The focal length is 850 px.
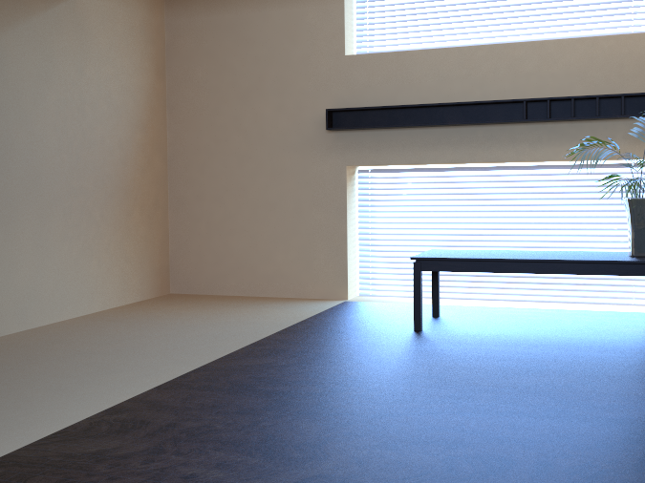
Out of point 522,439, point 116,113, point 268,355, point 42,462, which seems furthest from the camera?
point 116,113

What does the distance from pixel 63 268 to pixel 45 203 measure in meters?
0.65

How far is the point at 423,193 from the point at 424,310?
143 cm

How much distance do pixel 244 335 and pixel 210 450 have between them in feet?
9.73

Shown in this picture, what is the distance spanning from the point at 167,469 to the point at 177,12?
22.2ft

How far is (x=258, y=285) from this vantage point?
919 centimetres

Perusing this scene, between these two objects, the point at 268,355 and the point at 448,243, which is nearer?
the point at 268,355

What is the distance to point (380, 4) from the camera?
29.3ft

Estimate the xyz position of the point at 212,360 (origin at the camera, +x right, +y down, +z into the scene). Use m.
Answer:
(-0.76, 0.82, 5.82)

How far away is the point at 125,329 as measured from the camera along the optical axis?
7.08m

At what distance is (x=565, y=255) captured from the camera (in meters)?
6.95

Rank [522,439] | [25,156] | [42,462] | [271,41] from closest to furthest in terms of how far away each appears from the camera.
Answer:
[42,462], [522,439], [25,156], [271,41]

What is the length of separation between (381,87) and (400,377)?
4.11m

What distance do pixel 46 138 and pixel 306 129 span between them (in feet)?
9.12

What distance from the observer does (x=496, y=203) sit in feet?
28.5

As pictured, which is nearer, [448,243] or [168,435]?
[168,435]

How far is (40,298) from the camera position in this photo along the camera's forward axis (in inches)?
286

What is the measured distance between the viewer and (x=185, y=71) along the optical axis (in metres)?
9.30

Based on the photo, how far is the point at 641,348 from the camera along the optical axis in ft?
20.3

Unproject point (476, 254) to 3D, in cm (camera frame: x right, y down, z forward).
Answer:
(127, 10, 713)

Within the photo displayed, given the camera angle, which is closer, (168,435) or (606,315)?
(168,435)

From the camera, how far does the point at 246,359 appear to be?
5.85 meters

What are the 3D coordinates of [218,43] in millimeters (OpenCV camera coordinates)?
(-1138, -2169, 9155)
